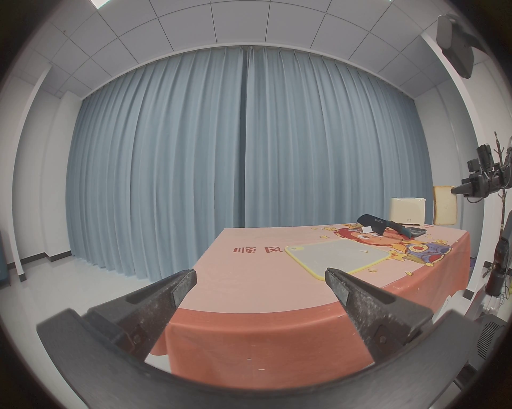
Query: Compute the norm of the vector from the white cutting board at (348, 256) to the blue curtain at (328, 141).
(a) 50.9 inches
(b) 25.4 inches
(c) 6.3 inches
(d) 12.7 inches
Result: (a) 50.9 inches
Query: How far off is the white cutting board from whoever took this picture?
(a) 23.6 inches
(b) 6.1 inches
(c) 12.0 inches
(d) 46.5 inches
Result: (c) 12.0 inches
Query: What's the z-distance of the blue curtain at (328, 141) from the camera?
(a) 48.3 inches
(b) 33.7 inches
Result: (a) 48.3 inches
